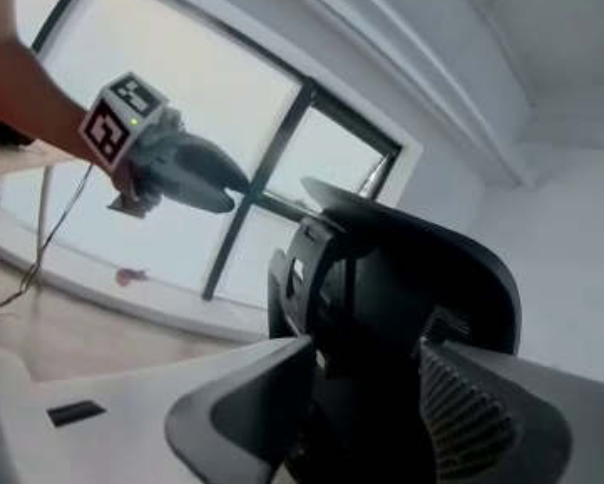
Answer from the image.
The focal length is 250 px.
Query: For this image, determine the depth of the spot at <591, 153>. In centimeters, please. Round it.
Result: 117 centimeters
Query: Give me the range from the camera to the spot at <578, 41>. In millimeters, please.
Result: 914 millimeters
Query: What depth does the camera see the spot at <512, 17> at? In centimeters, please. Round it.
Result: 118 centimeters
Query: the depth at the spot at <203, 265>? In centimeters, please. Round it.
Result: 185 centimeters
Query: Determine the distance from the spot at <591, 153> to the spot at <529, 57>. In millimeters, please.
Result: 1176 millimeters
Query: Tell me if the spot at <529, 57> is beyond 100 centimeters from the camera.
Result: yes
